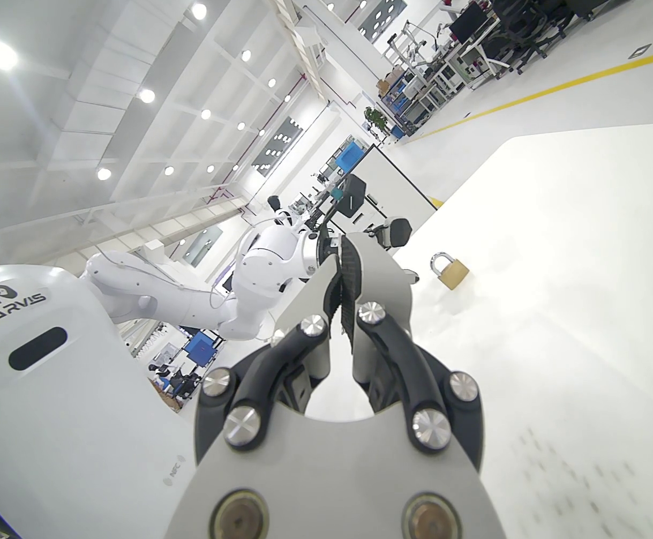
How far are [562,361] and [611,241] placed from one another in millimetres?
143

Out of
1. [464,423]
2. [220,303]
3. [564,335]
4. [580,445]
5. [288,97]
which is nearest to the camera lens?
[464,423]

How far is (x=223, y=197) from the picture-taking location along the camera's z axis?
7514 millimetres

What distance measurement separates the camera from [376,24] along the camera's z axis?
5.474m

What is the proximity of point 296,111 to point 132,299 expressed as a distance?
7.685 meters

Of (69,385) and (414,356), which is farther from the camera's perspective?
(69,385)

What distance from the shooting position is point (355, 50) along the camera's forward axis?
5.485m

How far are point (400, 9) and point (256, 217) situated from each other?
6371mm

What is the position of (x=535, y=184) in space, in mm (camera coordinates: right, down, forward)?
(352, -142, 398)

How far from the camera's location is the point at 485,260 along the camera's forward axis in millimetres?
395

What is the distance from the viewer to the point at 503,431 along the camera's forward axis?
229 mm

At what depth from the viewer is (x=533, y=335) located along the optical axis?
0.260m

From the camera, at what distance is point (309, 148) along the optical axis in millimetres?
6870

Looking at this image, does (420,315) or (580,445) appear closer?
(580,445)

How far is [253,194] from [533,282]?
8025 millimetres

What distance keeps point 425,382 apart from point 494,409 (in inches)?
9.62

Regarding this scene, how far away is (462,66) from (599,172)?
617.5 centimetres

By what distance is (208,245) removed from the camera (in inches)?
291.36

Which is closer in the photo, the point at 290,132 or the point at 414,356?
the point at 414,356

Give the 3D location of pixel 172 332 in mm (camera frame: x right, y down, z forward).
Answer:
(-3881, 1610, 6490)

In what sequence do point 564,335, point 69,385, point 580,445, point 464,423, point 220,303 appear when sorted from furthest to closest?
point 220,303 → point 69,385 → point 564,335 → point 580,445 → point 464,423

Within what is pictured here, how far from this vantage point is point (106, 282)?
490mm

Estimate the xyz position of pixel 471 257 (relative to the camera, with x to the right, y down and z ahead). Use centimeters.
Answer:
(25.1, -2.1, 42.8)
